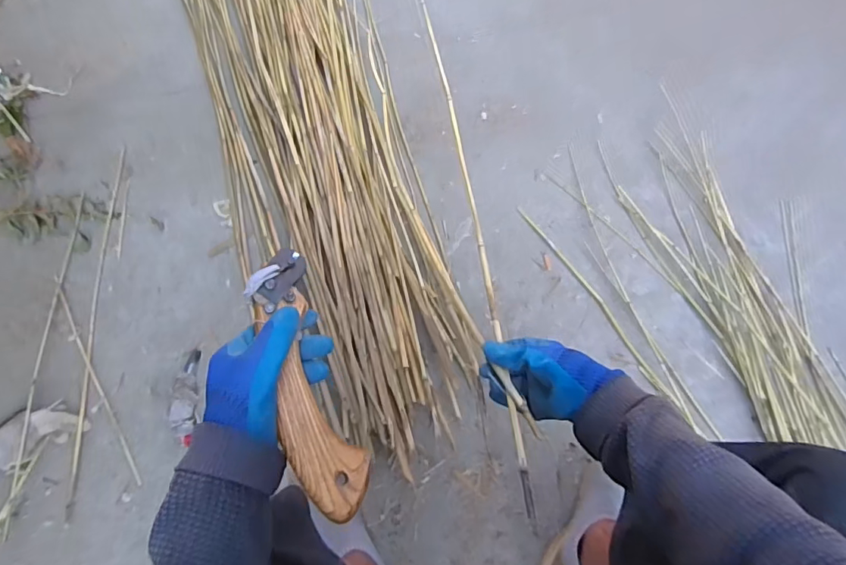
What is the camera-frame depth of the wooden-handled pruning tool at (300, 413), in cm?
40.5
